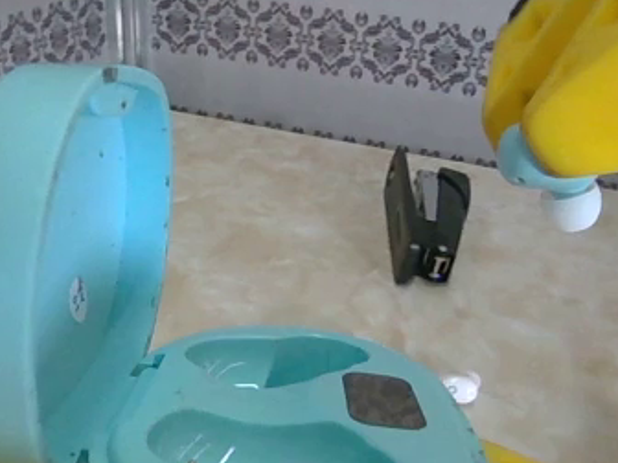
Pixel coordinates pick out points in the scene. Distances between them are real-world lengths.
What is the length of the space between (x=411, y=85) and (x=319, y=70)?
0.100 meters

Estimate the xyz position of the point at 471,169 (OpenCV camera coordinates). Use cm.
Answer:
(14.7, -5.6, 66.1)

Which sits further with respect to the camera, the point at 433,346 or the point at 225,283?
the point at 225,283

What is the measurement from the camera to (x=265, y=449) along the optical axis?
7.6cm

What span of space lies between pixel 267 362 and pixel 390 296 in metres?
0.374

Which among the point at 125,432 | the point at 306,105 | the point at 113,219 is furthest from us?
the point at 306,105

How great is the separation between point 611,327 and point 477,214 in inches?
6.23

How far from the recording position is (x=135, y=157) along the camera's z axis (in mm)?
97

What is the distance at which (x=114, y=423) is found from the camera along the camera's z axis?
0.073m

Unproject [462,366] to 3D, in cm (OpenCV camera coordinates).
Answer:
(8.6, 7.6, 41.3)

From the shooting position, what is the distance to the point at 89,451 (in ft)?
0.226

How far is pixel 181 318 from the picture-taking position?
434 millimetres

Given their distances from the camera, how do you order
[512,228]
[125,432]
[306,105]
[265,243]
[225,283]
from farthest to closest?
[306,105] > [512,228] > [265,243] > [225,283] > [125,432]

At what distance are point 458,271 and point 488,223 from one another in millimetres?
83

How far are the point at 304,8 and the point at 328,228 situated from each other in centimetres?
30.9

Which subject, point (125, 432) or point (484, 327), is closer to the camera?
point (125, 432)

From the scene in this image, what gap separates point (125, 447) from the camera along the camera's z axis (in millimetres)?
67

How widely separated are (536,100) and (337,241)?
39.2 cm

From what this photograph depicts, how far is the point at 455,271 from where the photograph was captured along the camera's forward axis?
1.652ft

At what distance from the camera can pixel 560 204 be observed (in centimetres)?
16.3

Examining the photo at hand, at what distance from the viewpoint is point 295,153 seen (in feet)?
2.211

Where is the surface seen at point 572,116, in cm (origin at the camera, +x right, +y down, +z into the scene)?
(4.9, -2.1, 13.5)
